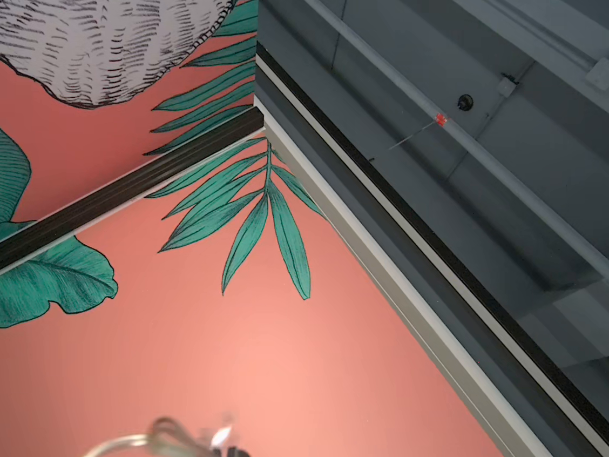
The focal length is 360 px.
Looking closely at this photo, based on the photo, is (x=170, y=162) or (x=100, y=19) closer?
(x=100, y=19)

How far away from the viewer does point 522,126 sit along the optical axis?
260.8 centimetres

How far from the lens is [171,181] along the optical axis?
0.679m

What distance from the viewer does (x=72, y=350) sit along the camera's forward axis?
51.0cm

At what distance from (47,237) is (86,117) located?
23.2 centimetres

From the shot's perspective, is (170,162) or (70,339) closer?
(70,339)

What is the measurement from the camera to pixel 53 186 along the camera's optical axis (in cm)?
53.7

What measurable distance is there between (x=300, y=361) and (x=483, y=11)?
6.467ft

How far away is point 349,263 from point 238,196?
9.06 inches

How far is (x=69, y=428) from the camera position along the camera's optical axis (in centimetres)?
46.1

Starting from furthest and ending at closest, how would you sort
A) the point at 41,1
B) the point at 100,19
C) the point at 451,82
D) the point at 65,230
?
1. the point at 451,82
2. the point at 65,230
3. the point at 100,19
4. the point at 41,1

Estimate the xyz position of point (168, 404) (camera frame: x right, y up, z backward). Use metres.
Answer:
(-0.205, -0.250, -0.504)

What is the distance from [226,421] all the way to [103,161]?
445 millimetres

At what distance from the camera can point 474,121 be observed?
2.831 m

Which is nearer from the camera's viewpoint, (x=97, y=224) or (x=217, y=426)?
(x=217, y=426)

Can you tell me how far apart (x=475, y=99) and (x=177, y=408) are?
2.750 m

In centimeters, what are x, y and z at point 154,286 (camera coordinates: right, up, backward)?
(-25.9, -9.3, -58.2)

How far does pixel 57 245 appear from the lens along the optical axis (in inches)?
23.04

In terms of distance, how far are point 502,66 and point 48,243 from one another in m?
2.636

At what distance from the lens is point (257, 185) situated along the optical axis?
702 mm

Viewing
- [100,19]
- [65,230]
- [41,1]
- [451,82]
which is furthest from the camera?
[451,82]

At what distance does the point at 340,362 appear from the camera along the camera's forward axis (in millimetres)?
583

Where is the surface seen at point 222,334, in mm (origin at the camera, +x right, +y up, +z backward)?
(-134, -161, -567)
